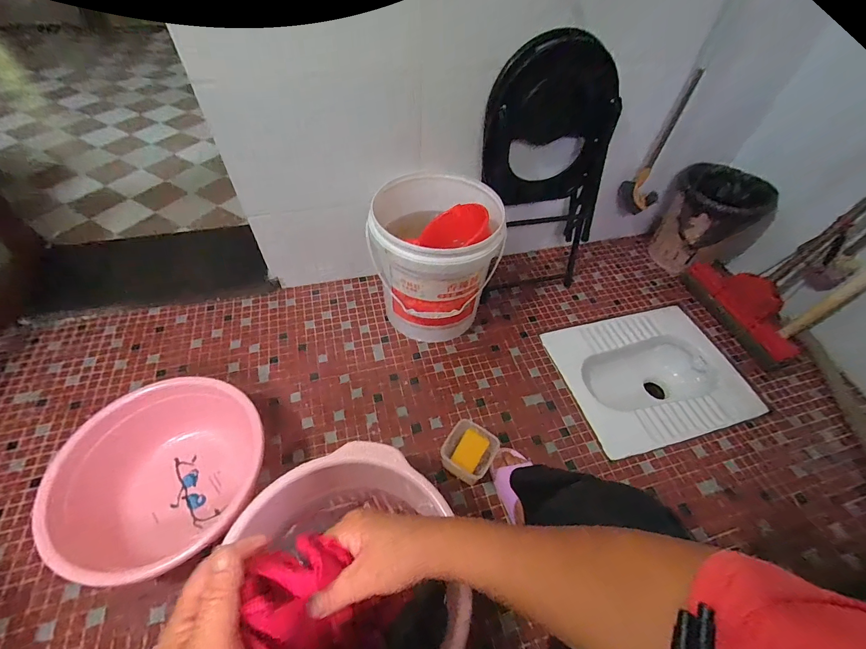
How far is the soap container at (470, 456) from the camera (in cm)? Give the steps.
Edges: (484, 428), (454, 475)
Actual size ≈ 12.5 cm
Size in pixels = √((484 - 454)² + (475 - 428)²) = 56 px
Focal length ≈ 370 px
Distance from the camera = focal length × actual size / size in pixels = 370 × 12.5 / 56 = 82.6 cm
